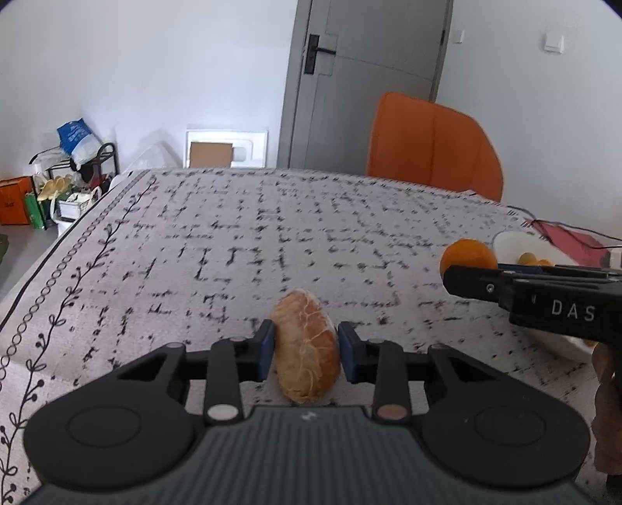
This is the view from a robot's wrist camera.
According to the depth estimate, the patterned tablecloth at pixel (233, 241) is 0.26 m from the camera.
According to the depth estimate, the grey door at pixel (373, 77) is 1.37 m from the camera.
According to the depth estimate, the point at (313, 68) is 1.31 m from the camera.
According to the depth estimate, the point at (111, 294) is 0.18 m from the camera.
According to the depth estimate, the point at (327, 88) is 1.39 m from the camera.
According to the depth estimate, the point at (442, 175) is 0.74 m from the camera.
